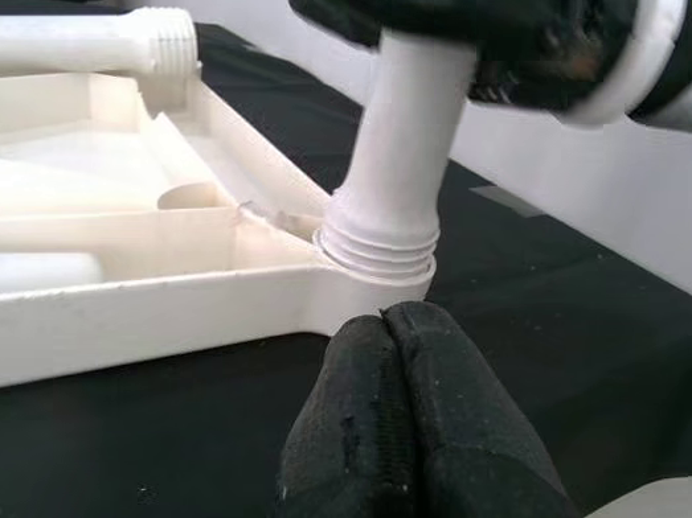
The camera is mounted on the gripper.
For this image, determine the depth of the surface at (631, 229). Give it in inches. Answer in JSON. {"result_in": 16.3}
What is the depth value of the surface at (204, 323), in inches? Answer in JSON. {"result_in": 9.2}
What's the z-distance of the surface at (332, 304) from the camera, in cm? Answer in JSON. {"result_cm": 24.9}
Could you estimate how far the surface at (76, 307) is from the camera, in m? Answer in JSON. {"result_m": 0.205}
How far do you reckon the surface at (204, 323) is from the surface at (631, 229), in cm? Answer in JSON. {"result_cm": 33.8}
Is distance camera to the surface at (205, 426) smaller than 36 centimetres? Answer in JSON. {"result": true}
